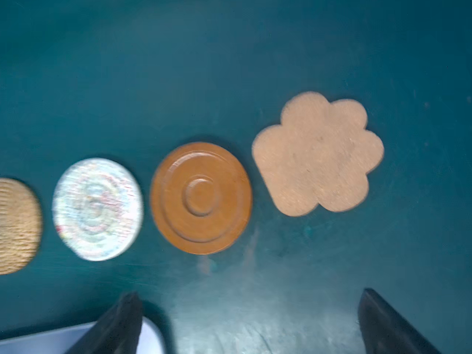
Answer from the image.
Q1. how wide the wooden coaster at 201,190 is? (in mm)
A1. Roughly 111 millimeters.

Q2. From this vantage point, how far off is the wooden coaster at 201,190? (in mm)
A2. I'd say 266 millimeters.

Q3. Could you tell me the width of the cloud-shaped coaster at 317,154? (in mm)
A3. Around 114 millimeters, I'd say.

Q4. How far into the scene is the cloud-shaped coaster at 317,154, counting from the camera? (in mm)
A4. That's 253 millimeters.

